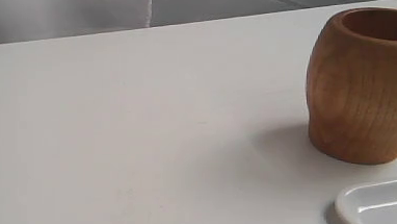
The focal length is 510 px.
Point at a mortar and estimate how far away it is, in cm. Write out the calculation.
Location: (375, 83)
Opposite edges: (358, 163), (389, 9)
Apparent size = sqrt((389 - 358)^2 + (163 - 9)^2) = 157 px
True size ≈ 11.7 cm
Depth = focal length * true size / apparent size = 510 * 11.7 / 157 = 38.0 cm
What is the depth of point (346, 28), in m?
0.361
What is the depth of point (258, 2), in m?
0.730
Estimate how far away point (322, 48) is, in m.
0.374
